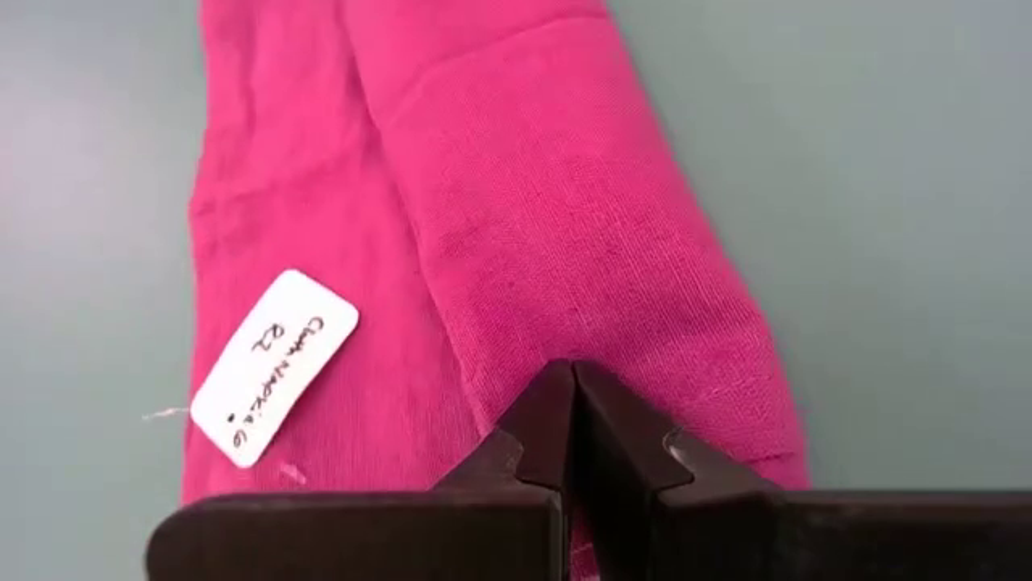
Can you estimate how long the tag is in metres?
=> 0.050
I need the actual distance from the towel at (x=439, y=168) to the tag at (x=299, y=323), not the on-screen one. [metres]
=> 0.057
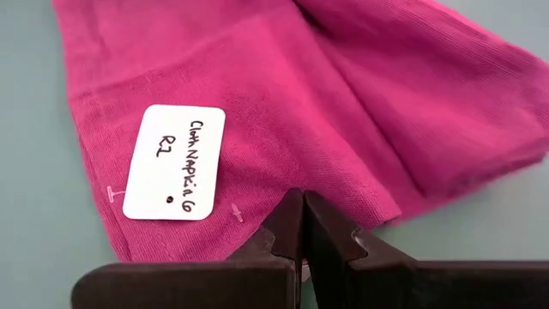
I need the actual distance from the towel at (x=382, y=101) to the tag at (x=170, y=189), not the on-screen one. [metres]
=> 0.097
